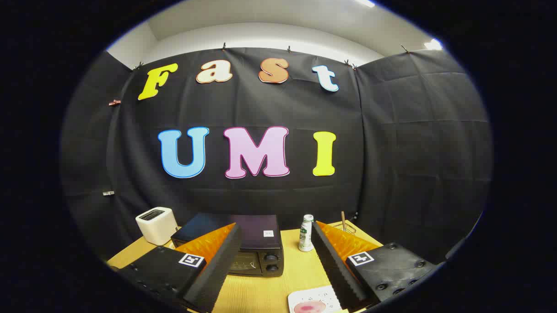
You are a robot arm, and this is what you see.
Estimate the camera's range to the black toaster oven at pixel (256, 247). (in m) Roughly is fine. Around 0.31m.
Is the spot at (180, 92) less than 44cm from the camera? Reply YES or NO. NO.
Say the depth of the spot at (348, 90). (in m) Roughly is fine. Around 1.06m.
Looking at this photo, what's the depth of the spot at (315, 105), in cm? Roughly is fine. Around 97cm.
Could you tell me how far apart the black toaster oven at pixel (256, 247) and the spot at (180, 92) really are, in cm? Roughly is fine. Around 110cm.
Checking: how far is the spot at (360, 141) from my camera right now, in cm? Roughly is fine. Around 102cm.
